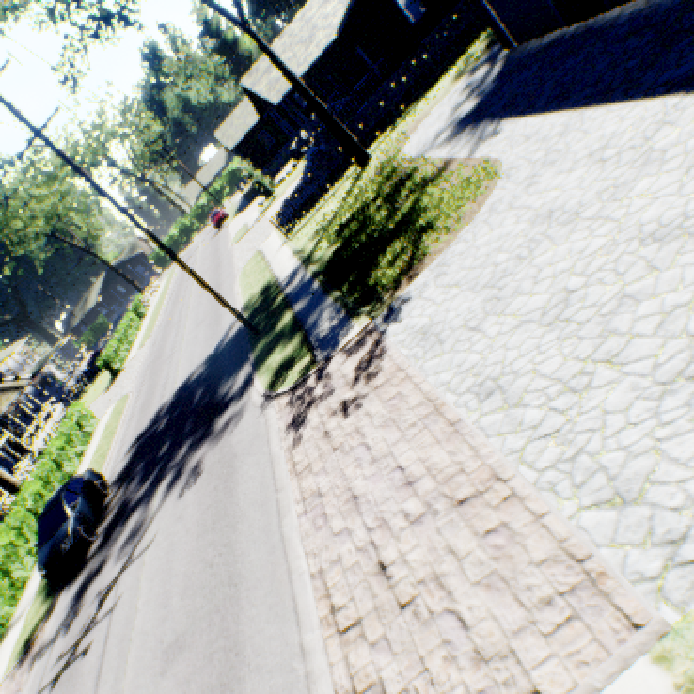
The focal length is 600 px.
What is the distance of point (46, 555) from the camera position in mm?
17631

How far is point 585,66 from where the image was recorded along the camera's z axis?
15.9m

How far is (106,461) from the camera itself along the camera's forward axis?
25.3 meters

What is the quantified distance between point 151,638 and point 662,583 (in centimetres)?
937

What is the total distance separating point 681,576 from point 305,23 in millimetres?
36533

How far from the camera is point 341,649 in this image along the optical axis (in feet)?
23.4

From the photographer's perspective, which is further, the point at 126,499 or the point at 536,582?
the point at 126,499

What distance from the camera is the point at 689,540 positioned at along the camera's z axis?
17.5ft

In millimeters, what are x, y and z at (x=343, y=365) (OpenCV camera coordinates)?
(-151, 491, 13485)

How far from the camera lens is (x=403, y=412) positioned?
10221 millimetres

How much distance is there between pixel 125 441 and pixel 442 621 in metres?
22.6

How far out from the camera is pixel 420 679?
601cm

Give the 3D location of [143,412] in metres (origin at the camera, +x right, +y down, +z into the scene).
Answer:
(-9.61, 3.17, 27.21)

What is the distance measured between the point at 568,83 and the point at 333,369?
29.7 feet

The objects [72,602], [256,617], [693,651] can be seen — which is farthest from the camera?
[72,602]

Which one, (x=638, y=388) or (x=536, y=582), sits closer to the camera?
(x=536, y=582)

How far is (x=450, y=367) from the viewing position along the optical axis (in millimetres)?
10251

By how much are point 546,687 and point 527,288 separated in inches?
259

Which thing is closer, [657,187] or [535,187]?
[657,187]

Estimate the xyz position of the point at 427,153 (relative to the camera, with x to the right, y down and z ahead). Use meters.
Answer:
(2.56, -6.33, 21.42)

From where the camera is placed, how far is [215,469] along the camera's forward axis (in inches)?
586

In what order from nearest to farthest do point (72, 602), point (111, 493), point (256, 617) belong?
point (256, 617)
point (72, 602)
point (111, 493)

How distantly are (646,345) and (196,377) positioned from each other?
19279 mm
